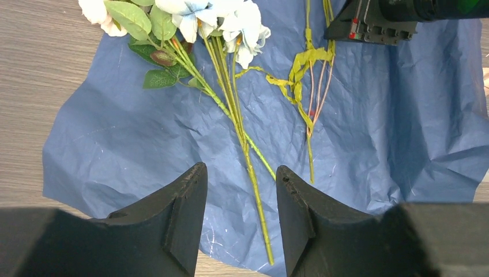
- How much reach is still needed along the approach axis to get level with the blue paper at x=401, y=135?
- Approx. 5 in.
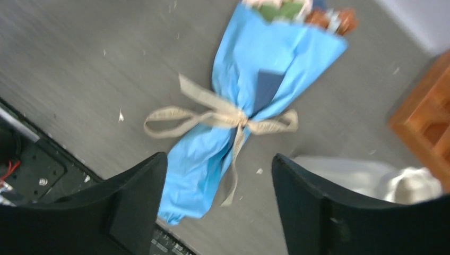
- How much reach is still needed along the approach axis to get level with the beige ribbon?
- Approx. 7 in.
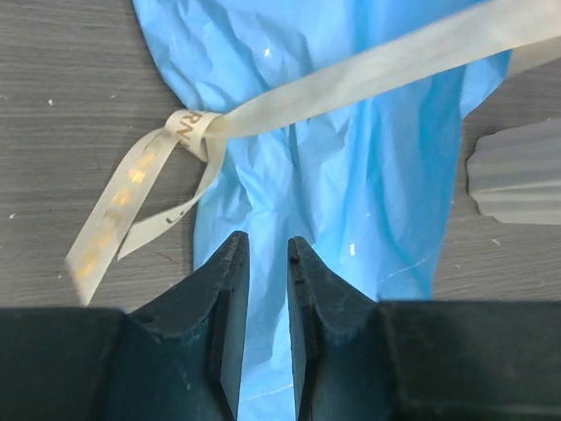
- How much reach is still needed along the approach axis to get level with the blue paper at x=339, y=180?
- Approx. 3 in.
